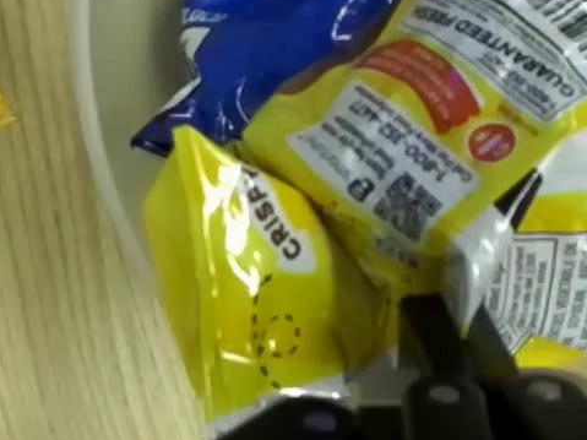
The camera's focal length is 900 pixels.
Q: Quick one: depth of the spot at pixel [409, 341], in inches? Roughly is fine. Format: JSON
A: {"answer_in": 6}
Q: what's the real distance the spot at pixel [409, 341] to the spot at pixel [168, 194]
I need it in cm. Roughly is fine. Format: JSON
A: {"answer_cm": 5}
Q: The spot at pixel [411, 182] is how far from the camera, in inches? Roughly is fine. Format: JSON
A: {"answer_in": 6}
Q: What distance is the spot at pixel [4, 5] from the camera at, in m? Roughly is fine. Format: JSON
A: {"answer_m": 0.24}
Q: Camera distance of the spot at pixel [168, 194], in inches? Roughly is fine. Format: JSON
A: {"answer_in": 6}
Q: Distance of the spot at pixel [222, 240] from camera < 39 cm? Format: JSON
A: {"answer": true}
